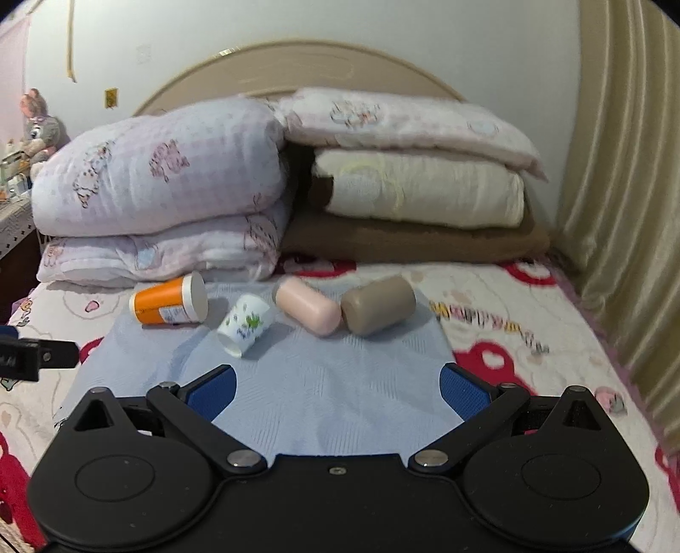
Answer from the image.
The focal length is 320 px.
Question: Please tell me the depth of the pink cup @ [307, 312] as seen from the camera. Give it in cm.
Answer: 48.3

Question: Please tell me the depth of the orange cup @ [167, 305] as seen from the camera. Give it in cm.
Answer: 46.9

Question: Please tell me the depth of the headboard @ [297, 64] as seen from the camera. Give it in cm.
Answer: 79.0

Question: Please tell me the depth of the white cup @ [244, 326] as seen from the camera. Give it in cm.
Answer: 44.0

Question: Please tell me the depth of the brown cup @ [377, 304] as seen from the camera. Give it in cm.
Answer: 47.1

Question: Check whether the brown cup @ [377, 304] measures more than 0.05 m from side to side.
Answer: yes

